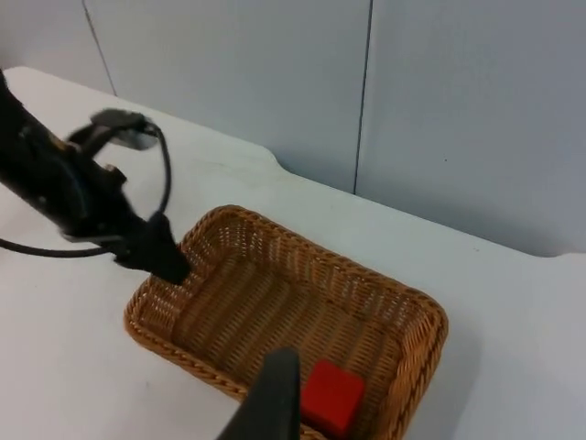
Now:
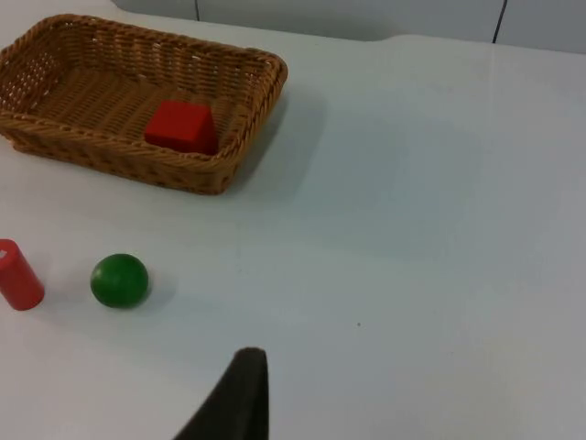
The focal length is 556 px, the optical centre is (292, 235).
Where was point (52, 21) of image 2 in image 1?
[219, 213]
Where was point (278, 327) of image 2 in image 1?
out of view
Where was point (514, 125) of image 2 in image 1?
out of view
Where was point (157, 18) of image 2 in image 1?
[314, 185]
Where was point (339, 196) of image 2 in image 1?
out of view
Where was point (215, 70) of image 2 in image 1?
[370, 297]
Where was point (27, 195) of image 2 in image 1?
[175, 416]
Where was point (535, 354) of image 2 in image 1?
out of view
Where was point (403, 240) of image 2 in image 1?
out of view
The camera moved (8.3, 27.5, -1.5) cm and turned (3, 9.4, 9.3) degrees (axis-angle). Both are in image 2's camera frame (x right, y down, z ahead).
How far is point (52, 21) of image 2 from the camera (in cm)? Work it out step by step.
Same point in image 1: (219, 213)
Lens distortion: small
Corrected for the turn = (219, 213) rotated by (-3, -9.4, -9.3) degrees = (123, 262)
Shift in y = 262 - 21 = 241 px
Pixels from centre = 262 - 235 = 27 px
Depth = (focal length * move down - pixels from centre * move ahead) / shift = (556 * 27.5 - 27 * (-1.5)) / 241 = (15290 - (-40.5)) / 241 = 15330.5 / 241 = 63.6 cm
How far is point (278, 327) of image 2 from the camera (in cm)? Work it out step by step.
Same point in image 1: out of view, so can't triangulate
Depth ≈ 45.1 cm
